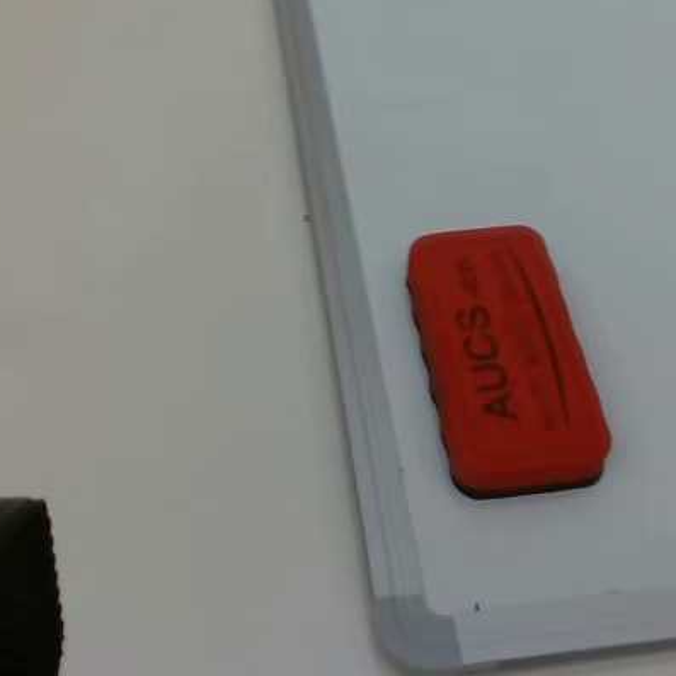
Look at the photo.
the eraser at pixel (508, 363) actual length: 0.11 metres
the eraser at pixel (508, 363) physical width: 0.06 metres
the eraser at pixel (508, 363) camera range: 0.40 metres
